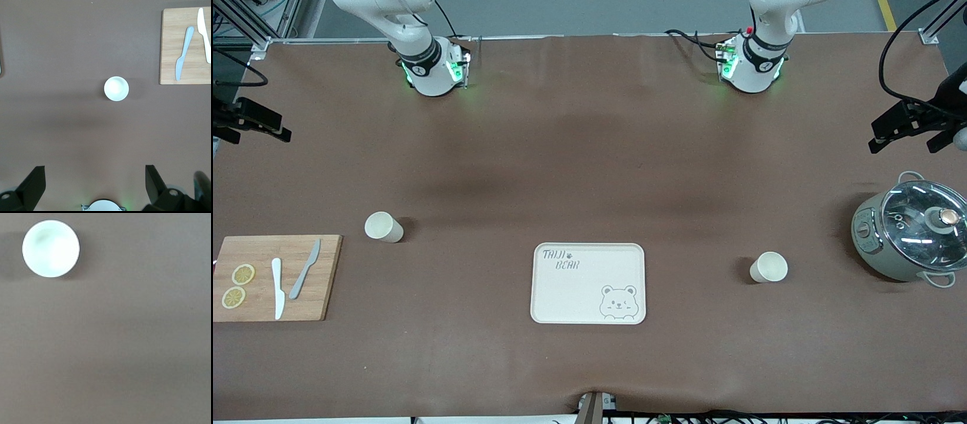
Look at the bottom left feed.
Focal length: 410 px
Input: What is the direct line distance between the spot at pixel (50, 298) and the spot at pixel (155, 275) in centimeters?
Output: 17.0 cm
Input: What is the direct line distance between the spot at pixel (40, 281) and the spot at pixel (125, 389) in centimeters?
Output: 22.2 cm
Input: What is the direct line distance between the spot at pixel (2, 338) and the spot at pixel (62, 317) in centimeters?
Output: 10.1 cm
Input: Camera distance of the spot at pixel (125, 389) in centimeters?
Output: 67.7 cm
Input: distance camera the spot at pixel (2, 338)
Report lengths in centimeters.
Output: 63.2 cm
